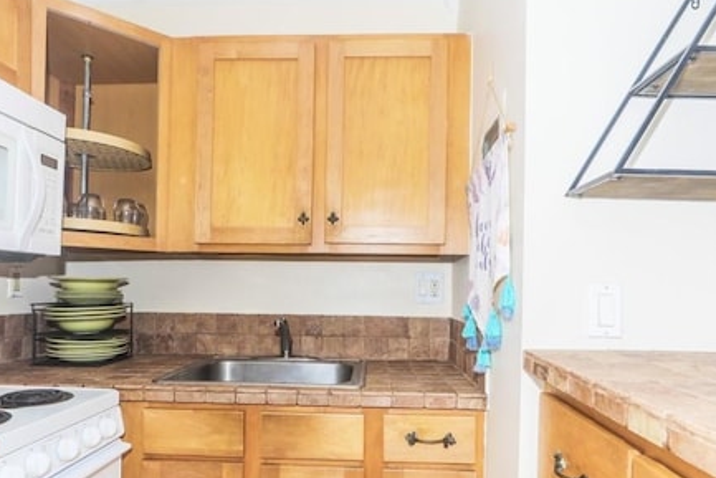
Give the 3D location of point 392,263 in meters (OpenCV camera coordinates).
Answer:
(0.15, 0.11, 2.00)

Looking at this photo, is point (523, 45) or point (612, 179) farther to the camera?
point (523, 45)

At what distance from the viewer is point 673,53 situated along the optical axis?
1065 millimetres

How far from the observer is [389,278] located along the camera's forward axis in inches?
78.8

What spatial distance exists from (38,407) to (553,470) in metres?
1.24

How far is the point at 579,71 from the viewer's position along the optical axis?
1.07 m

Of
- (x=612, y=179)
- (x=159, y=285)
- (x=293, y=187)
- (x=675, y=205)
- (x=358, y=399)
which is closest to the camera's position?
(x=612, y=179)

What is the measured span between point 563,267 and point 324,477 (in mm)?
916

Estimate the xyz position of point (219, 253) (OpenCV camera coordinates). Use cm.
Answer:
(-56, 7, 186)

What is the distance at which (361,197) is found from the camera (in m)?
1.72

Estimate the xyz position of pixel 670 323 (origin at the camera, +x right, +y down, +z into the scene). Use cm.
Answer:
(68, 19, 101)

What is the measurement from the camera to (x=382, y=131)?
1.74 m

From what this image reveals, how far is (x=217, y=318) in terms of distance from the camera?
2.01 m

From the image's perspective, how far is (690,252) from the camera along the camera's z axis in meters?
1.02

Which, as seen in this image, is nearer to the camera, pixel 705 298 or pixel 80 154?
pixel 705 298

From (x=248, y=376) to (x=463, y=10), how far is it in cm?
172

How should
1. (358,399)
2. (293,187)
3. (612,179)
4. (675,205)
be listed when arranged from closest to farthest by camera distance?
(612,179) → (675,205) → (358,399) → (293,187)

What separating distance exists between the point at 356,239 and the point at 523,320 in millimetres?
787

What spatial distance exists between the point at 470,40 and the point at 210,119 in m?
0.99

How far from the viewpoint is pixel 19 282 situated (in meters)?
1.79

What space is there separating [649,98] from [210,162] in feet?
4.52

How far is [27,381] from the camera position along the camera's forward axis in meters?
1.43

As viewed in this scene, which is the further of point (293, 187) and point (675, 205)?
point (293, 187)
